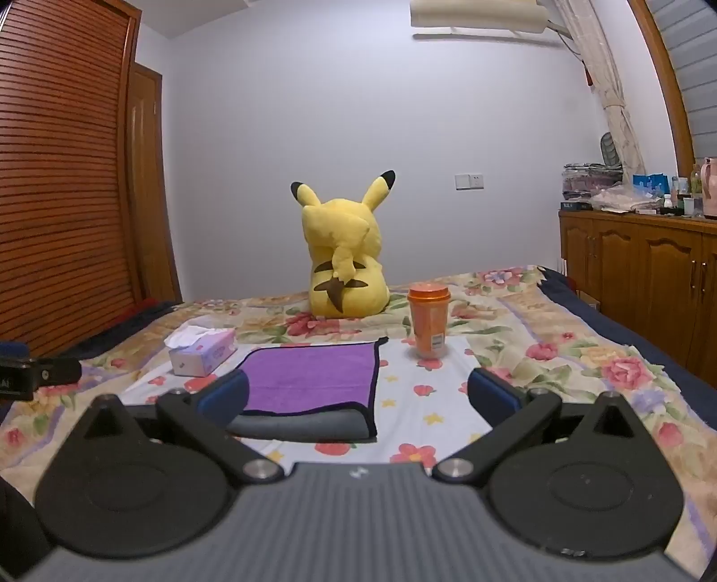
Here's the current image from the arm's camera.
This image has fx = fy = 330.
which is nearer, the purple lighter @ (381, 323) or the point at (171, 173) no purple lighter in this image
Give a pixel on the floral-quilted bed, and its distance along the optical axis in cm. (560, 340), 64 cm
